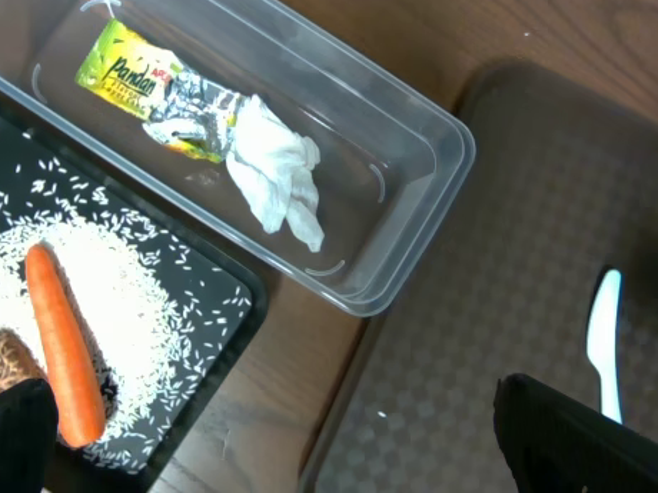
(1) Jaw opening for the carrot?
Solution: Something like 26 mm.
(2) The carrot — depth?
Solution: Approximately 312 mm.
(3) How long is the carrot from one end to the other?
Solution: around 141 mm
